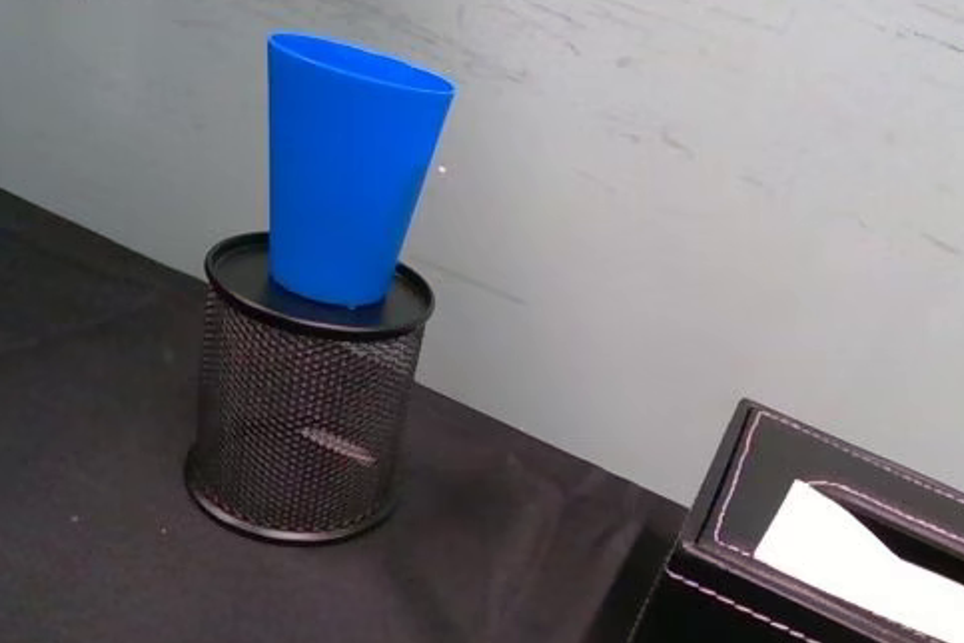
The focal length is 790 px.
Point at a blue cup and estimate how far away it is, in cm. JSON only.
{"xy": [356, 114], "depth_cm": 24.7}
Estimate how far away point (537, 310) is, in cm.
74.7
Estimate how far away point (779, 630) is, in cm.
22.2
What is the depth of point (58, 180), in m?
0.864
